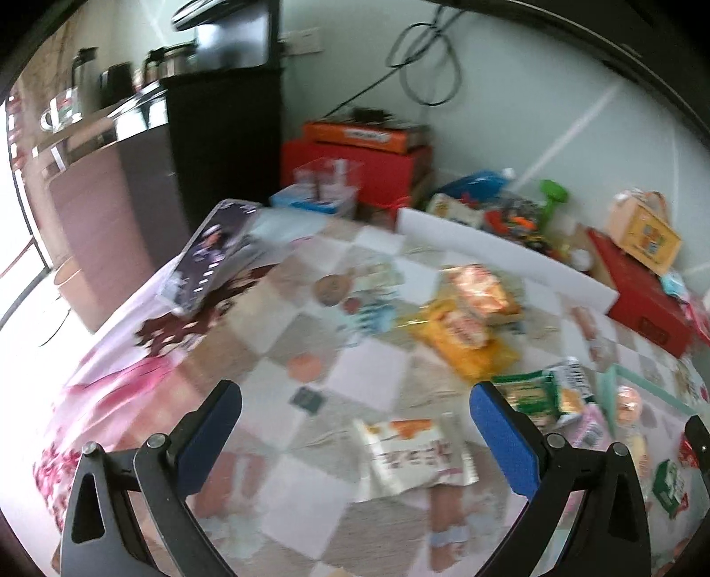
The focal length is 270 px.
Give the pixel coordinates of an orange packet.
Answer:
(481, 288)

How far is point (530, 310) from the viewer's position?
30.0 centimetres

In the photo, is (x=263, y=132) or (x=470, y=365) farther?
(x=263, y=132)

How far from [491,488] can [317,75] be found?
901mm

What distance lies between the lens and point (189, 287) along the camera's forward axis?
277 millimetres

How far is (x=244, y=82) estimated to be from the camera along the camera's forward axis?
37.5 centimetres

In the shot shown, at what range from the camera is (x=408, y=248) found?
36.4cm

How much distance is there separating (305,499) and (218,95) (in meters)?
0.600

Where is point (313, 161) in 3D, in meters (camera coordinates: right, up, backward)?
(-0.081, 0.294, -0.499)

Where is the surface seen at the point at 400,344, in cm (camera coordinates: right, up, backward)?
(4.6, -3.8, -26.4)

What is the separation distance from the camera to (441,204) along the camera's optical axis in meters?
0.479

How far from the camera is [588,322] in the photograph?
0.947ft

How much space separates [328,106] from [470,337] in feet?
2.348

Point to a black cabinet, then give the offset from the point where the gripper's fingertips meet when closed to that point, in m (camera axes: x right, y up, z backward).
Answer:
(222, 133), offset (-0.252, 0.364, -0.273)

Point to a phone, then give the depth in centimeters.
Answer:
(213, 252), 29.6 centimeters

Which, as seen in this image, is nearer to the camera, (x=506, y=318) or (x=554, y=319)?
(x=506, y=318)

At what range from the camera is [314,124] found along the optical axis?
0.500 metres

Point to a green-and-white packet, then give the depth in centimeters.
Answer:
(541,395), 20.1 centimeters

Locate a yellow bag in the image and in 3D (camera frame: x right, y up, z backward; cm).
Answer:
(461, 337), at (9.2, -2.7, -22.0)

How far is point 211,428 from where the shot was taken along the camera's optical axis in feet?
0.261

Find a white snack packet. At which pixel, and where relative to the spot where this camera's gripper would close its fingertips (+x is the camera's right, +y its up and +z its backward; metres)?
(413,452), offset (0.042, -0.070, -0.040)

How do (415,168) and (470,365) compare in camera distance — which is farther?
(415,168)

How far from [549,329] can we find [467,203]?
0.342 meters
